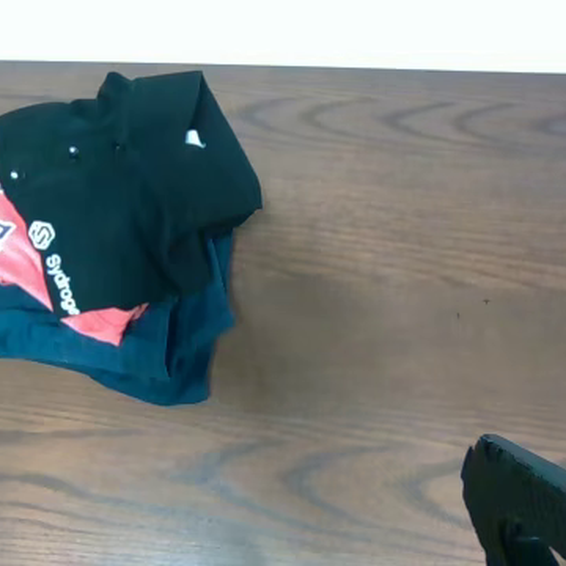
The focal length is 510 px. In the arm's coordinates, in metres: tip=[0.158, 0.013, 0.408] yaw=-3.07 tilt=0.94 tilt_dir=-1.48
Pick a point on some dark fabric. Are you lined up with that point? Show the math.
Dark fabric: at (154, 368)
Spot straight below the gripper: (227, 533)
Offset right in the picture ≈ -0.065 m
Offset up in the picture ≈ 0.129 m
Picture right, in the arm's axes = (cos(yaw), sin(yaw)) = (cos(-3.07), sin(-3.07)) = (-0.997, -0.072)
Picture up, in the arm's axes = (-sin(yaw), cos(yaw)) = (0.072, -0.997)
Move = offset right × picture right + offset up × picture up = -0.065 × (-0.997, -0.072) + 0.129 × (0.072, -0.997) = (0.074, -0.124) m
New position = tip + move = (0.158, 0.013) + (0.074, -0.124) = (0.232, -0.111) m
Length of the move = √(0.074² + (-0.124)²) = 0.144 m
Lined up (within 0.02 m)? 0.144 ≥ 0.02, so no
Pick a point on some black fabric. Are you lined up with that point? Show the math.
Black fabric: at (137, 194)
Spot straight below the gripper: (227, 533)
Offset right in the picture ≈ -0.078 m
Offset up in the picture ≈ 0.253 m
Picture right, in the arm's axes = (cos(yaw), sin(yaw)) = (cos(-3.07), sin(-3.07)) = (-0.997, -0.072)
Picture up, in the arm's axes = (-sin(yaw), cos(yaw)) = (0.072, -0.997)
Move = offset right × picture right + offset up × picture up = -0.078 × (-0.997, -0.072) + 0.253 × (0.072, -0.997) = (0.096, -0.247) m
New position = tip + move = (0.158, 0.013) + (0.096, -0.247) = (0.254, -0.234) m
Length of the move = √(0.096² + (-0.247)²) = 0.265 m
Lined up (within 0.02 m)? 0.265 ≥ 0.02, so no
